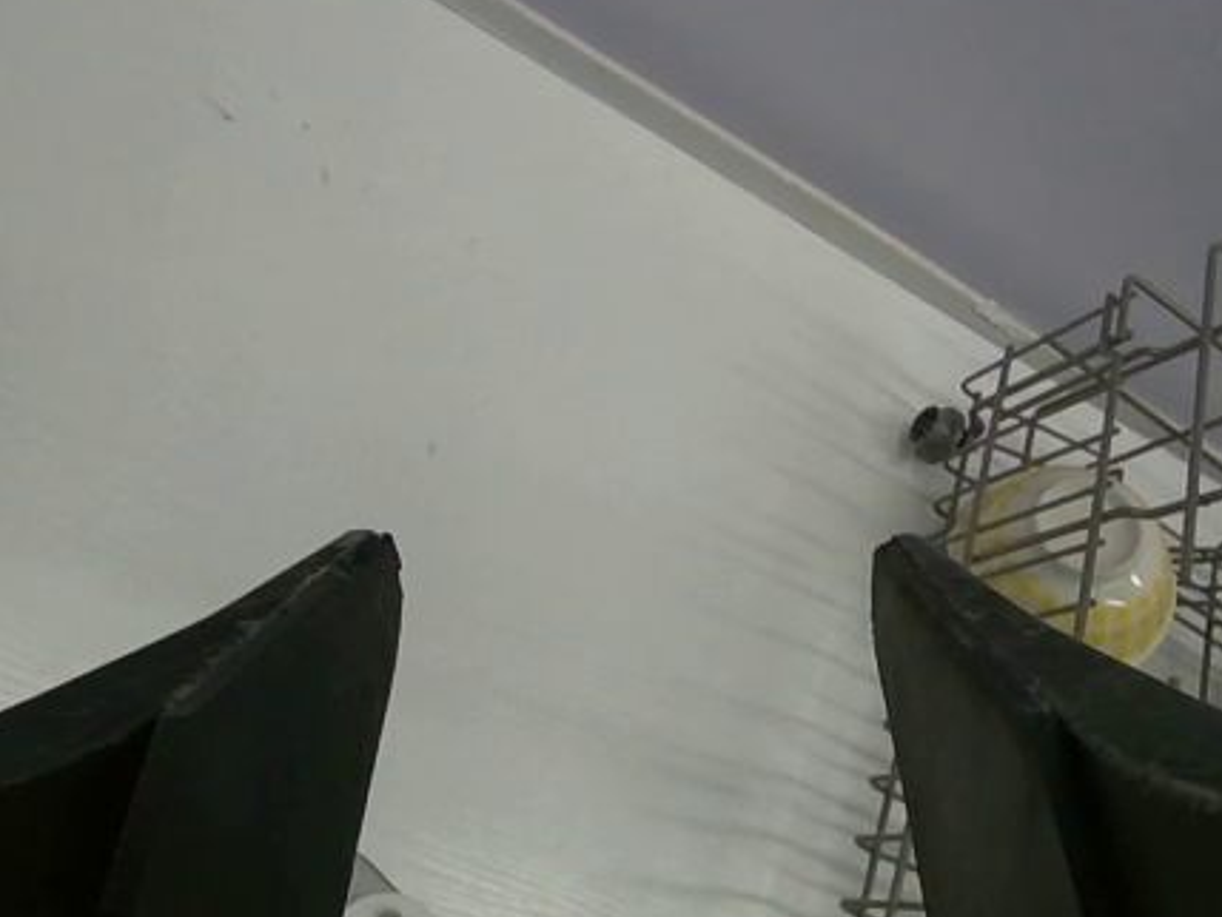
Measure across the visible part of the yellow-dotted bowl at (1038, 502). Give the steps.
Real size ≈ 10.9 cm
Edge pixels: (987, 493), (1173, 609)
Apparent size = √((1173 − 987)² + (609 − 493)²) = 219 px
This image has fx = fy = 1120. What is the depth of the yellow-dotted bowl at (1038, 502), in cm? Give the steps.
Distance from the camera = focal length × real size / apparent size = 1120 × 10.9 / 219 = 55.7 cm
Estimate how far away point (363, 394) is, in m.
0.514
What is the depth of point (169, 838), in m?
0.082
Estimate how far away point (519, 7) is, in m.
0.633
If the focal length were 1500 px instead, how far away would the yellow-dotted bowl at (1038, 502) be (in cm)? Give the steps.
Distance from the camera = focal length × real size / apparent size = 1500 × 10.9 / 219 = 74.7 cm
